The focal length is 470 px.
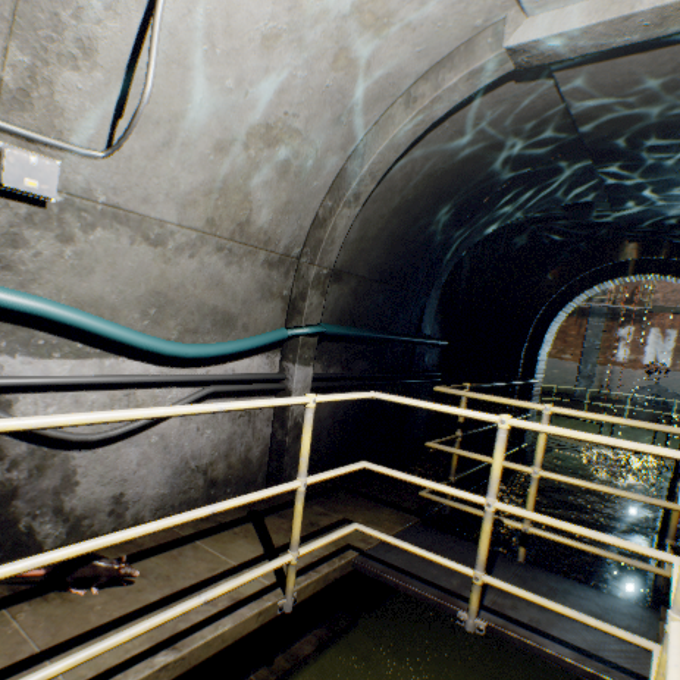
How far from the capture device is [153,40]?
2502mm

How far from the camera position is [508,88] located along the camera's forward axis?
14.1 feet

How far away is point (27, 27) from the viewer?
2269 mm

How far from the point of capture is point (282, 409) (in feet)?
14.6

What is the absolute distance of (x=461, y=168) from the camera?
5.23m

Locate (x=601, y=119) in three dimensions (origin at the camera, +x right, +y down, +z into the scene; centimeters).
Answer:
(231, -193, 466)

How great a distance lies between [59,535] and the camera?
2.89 meters

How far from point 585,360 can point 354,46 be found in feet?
72.8

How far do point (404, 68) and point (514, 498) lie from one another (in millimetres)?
7243

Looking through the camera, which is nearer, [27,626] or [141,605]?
[27,626]

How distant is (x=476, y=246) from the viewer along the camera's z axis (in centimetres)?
848

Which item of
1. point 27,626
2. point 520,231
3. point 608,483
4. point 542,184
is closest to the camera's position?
point 27,626

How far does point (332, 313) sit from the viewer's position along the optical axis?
5.08 metres

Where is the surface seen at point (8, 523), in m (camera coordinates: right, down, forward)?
(-2.04, 1.13, 2.63)

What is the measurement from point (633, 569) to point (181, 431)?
6.05 m

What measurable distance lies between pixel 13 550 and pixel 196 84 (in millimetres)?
3076

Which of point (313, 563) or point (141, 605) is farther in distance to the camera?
point (313, 563)

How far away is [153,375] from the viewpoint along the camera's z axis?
10.8ft

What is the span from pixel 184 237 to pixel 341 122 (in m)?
1.53

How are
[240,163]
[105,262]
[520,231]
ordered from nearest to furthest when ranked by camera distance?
[105,262], [240,163], [520,231]

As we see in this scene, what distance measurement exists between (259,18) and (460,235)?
4118 millimetres

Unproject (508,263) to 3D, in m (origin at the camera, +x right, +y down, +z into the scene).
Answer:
(3.20, -1.40, 9.56)

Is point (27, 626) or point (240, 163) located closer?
point (27, 626)
